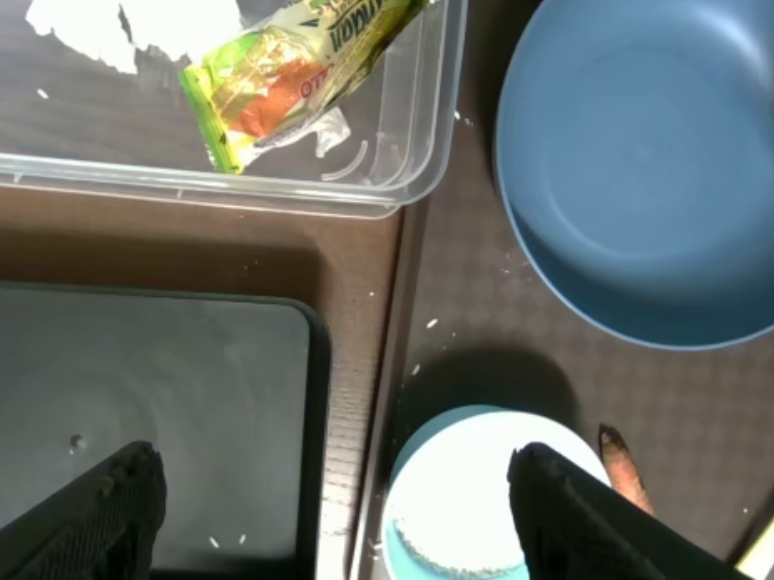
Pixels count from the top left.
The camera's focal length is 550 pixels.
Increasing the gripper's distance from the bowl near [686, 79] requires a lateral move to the left.
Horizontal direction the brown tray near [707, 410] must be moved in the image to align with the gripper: left.
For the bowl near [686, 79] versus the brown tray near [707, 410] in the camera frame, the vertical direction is up.
